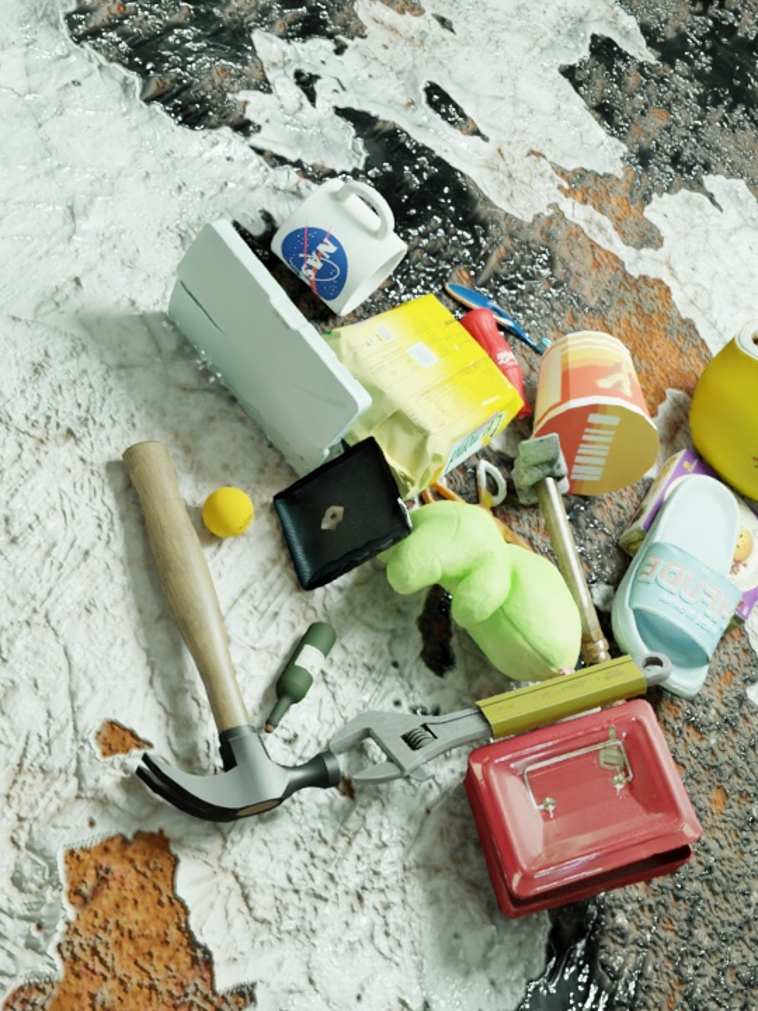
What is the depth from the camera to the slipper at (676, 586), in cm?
120.0
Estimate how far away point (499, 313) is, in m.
1.331
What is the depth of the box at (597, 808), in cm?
100.2
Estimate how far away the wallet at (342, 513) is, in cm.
104.4
